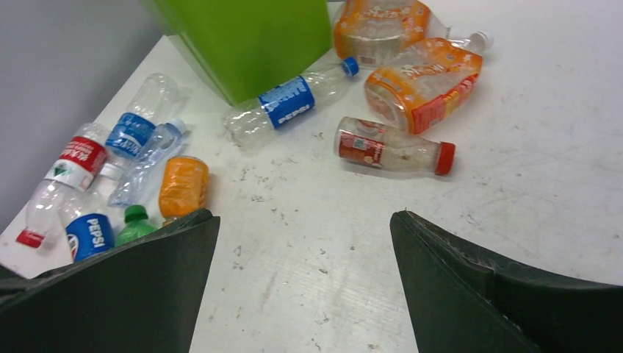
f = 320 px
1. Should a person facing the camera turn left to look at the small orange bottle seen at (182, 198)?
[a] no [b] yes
a
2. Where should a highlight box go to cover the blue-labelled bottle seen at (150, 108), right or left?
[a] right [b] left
b
